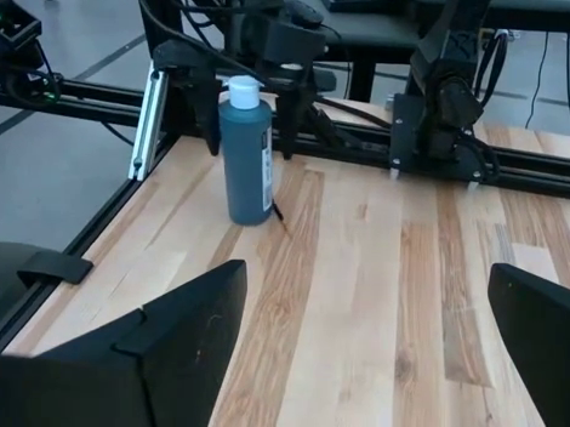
1. How far to go forward till I'm level with the blue squeeze bottle (m)? No need to be exact. Number only.
0.30
2. Should the TCP slide left or right to align with the blue squeeze bottle?
left
